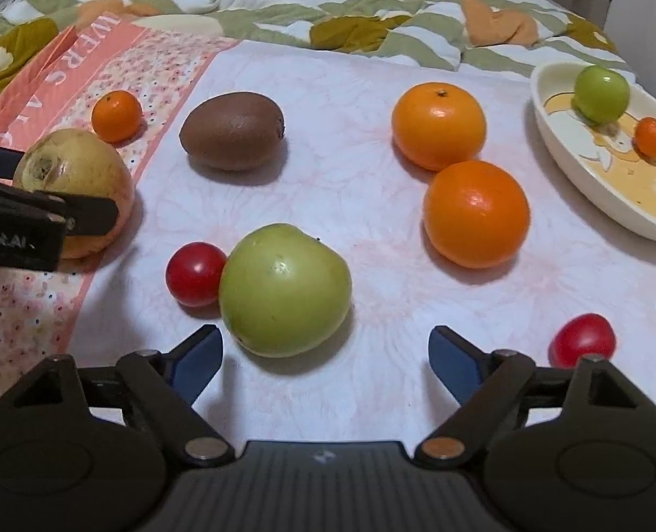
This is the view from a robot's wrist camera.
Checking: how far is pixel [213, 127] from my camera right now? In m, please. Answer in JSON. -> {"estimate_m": 0.211}
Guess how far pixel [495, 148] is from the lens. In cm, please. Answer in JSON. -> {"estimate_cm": 25.8}
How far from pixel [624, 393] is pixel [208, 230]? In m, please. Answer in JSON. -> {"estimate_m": 0.202}
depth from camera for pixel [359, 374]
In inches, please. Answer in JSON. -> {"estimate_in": 7.0}
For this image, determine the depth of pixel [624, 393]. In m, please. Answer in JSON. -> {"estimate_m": 0.068}
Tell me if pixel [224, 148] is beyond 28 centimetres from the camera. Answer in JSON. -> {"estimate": false}
